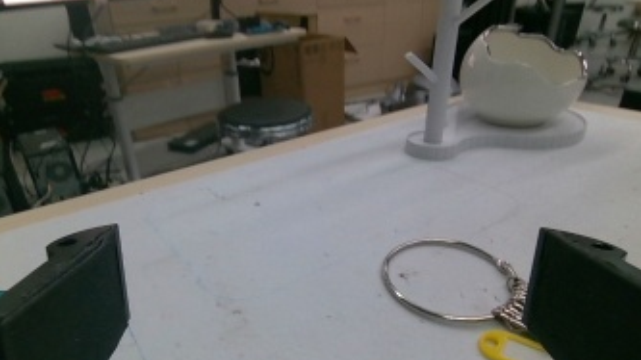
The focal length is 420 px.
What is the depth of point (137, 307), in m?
0.27
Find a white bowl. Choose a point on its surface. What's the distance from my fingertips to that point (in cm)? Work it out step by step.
Where the fingertips would meet: at (318, 247), depth ≈ 11.4 cm
White bowl: at (522, 77), depth ≈ 45.2 cm
Forward = object depth − fingertip depth = 45.2 − 11.4 = 33.8 cm
Right of the fingertips ≈ 25.1 cm
Down from the fingertips ≈ -16.2 cm
Distance = √(forward² + right² + down²) = √(33.8² + 25.1² + (-16.2)²) = 45.1 cm
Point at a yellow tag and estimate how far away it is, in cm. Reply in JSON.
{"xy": [493, 339], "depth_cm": 23.3}
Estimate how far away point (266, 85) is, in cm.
237.6
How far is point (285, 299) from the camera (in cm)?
27.3
